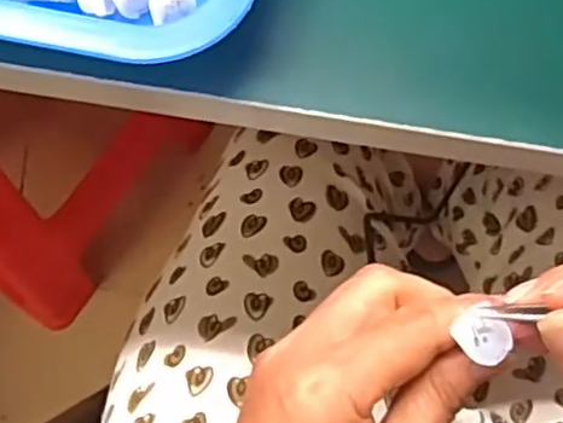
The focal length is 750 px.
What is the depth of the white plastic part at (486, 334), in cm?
24.9
